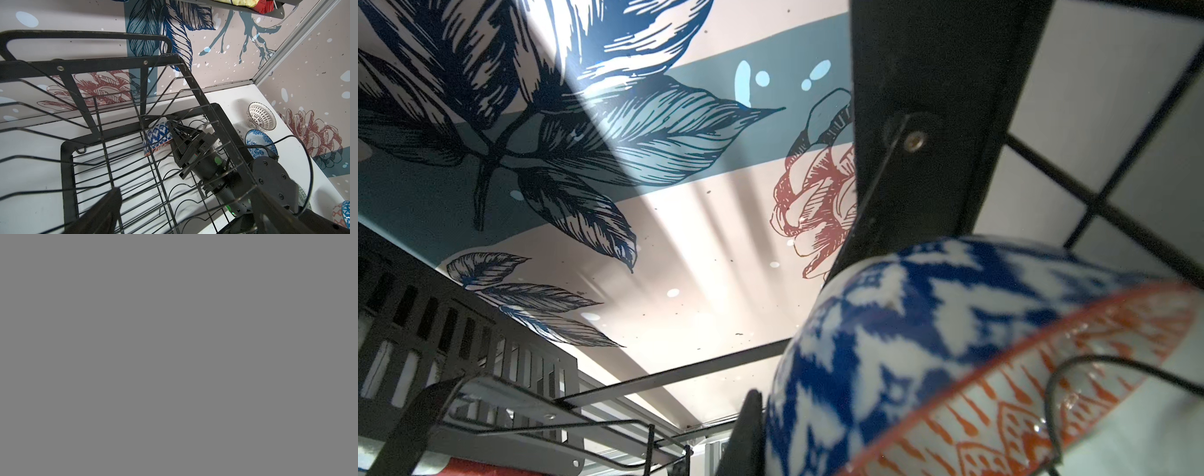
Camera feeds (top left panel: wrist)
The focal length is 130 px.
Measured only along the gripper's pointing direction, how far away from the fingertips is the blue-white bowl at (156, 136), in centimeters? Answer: 17.0
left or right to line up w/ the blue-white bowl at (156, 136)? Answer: left
